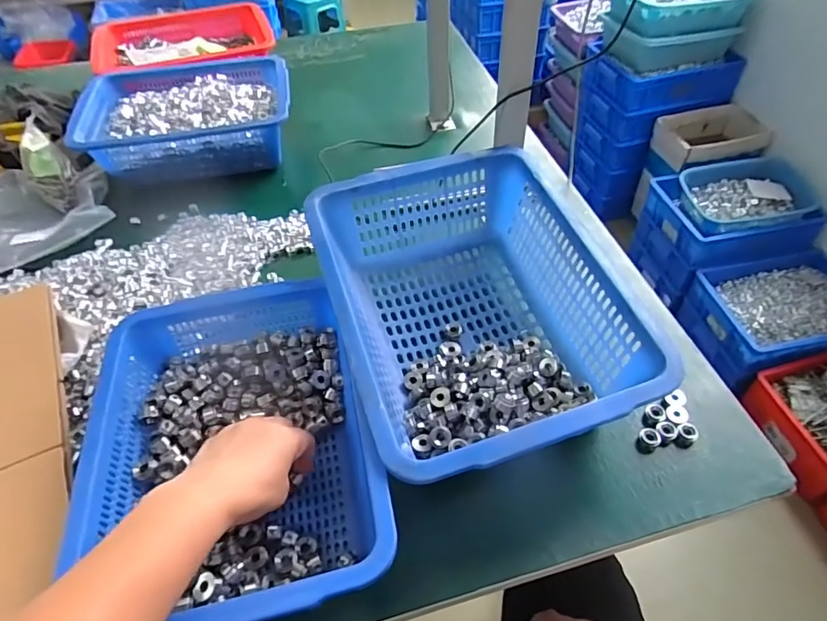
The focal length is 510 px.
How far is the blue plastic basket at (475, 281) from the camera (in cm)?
53.0
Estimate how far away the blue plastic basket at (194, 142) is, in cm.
83.3
